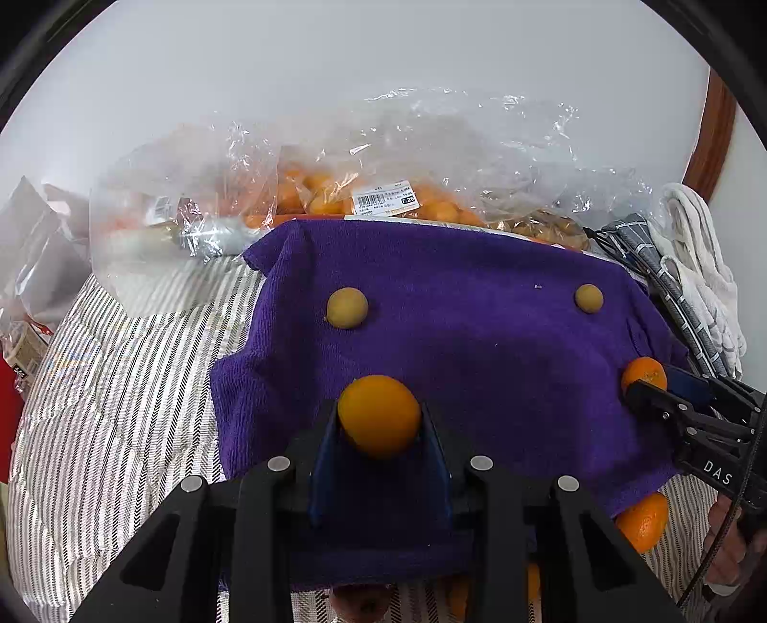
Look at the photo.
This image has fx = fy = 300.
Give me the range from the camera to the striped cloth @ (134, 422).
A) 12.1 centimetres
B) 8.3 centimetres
A) 12.1 centimetres
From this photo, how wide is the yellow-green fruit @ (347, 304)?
2.4 centimetres
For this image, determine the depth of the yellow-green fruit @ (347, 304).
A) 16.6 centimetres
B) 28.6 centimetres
A) 16.6 centimetres
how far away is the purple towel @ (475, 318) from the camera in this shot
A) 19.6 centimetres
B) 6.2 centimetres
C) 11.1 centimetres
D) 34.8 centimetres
A) 19.6 centimetres
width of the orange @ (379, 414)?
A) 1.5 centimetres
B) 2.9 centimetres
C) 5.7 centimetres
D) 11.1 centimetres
B) 2.9 centimetres
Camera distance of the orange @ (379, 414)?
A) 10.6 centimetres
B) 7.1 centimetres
A) 10.6 centimetres
